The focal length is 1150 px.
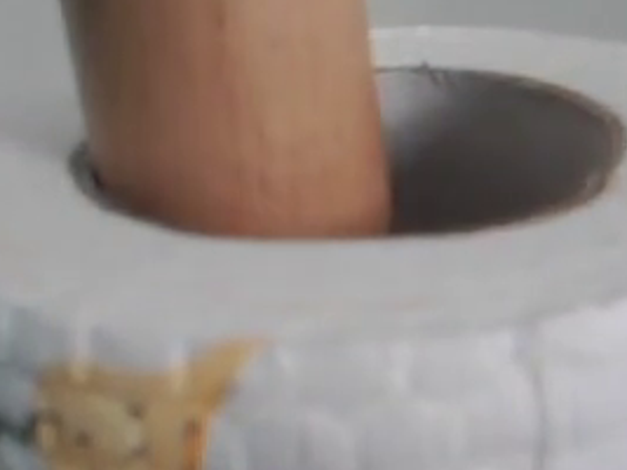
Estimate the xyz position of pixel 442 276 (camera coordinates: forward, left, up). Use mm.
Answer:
(68, -8, -2)

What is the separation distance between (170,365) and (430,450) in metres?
0.015

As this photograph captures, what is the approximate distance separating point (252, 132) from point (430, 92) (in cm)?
2.8

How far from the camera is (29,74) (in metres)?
0.687

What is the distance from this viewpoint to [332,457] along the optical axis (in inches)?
2.54

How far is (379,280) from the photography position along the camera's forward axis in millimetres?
68

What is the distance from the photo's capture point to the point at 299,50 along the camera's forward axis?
8.1 cm

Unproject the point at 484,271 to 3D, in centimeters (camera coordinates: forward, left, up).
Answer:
(6.8, -1.0, -0.2)

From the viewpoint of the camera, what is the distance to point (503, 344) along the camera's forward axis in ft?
0.208

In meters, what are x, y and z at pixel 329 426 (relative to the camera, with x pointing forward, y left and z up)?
(0.064, -0.001, -0.011)

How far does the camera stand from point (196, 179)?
0.082m

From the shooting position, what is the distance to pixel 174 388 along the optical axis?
0.065m

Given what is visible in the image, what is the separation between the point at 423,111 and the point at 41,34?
590 millimetres

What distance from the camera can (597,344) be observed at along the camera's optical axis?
0.065 metres

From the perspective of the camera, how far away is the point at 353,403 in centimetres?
6.3
